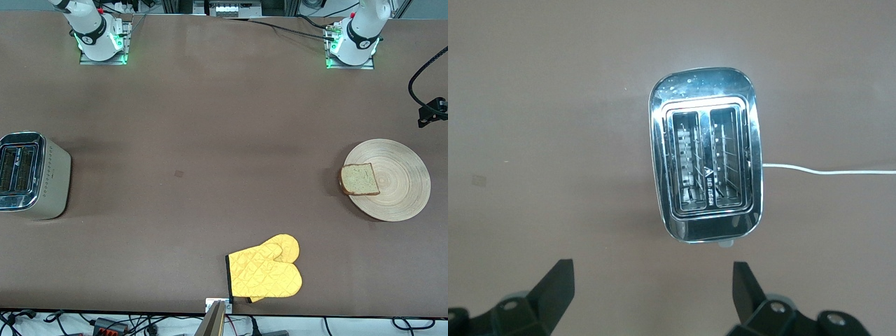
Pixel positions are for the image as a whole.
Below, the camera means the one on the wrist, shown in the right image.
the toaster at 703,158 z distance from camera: 39.0 cm
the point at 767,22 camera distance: 53.6 cm
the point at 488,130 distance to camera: 54.9 cm
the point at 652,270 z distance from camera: 59.2 cm
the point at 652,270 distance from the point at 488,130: 45.0 cm
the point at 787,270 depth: 59.8 cm
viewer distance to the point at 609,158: 56.1 cm
